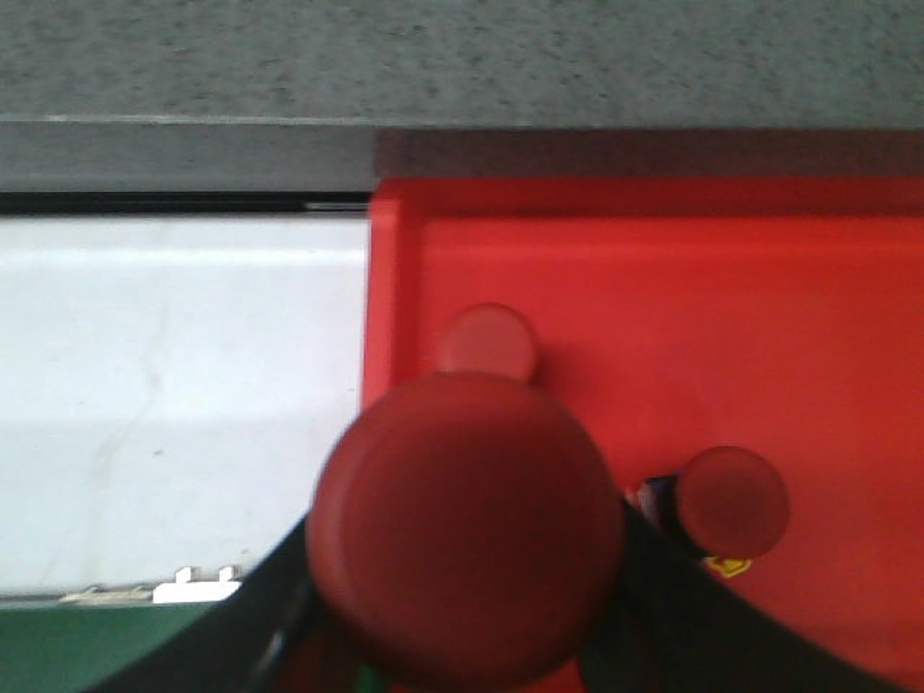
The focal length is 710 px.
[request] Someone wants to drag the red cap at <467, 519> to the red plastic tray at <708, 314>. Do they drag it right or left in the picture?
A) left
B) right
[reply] B) right
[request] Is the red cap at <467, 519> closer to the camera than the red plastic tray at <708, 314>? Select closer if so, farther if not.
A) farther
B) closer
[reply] B) closer
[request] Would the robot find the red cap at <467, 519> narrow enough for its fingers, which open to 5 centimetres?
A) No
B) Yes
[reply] B) Yes
